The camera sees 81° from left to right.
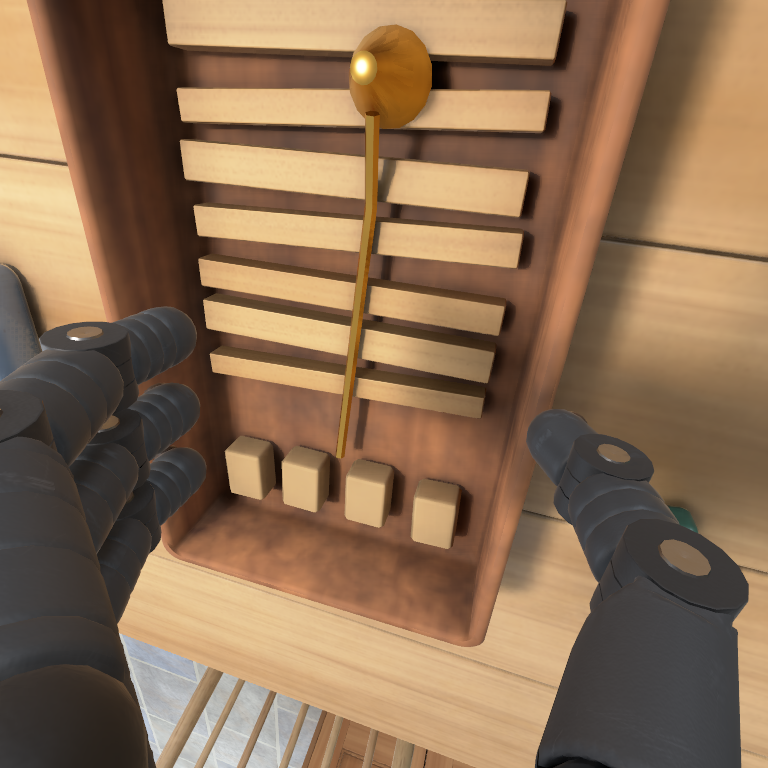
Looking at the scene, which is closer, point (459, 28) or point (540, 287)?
point (459, 28)

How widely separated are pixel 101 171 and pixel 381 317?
0.482 ft

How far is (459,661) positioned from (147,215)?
408 mm

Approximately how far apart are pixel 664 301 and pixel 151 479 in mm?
230

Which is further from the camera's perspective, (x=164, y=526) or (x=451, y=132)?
(x=164, y=526)

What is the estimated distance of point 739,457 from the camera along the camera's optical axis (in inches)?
9.43

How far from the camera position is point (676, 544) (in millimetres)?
87

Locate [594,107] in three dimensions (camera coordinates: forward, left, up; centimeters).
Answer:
(16.1, -7.6, 10.0)

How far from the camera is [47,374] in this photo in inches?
3.09

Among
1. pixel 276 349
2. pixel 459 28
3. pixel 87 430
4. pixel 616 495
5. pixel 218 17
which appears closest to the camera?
pixel 87 430

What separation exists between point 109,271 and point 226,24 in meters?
0.121

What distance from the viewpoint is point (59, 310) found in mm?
327

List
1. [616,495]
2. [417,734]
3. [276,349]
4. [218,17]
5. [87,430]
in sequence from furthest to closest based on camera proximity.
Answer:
[417,734] > [276,349] > [218,17] > [616,495] > [87,430]

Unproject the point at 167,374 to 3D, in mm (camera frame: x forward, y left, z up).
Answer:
(266, 130, 6)

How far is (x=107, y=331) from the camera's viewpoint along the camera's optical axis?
97mm

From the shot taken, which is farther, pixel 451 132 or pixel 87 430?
pixel 451 132

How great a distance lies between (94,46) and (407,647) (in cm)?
45.4

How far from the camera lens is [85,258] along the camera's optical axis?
0.299m

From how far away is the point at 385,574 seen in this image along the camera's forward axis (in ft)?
0.981

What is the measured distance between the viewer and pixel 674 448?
0.247m

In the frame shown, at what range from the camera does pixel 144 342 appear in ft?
0.339

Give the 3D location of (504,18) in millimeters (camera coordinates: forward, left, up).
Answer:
(166, -45, 136)

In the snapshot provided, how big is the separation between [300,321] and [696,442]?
0.227 meters
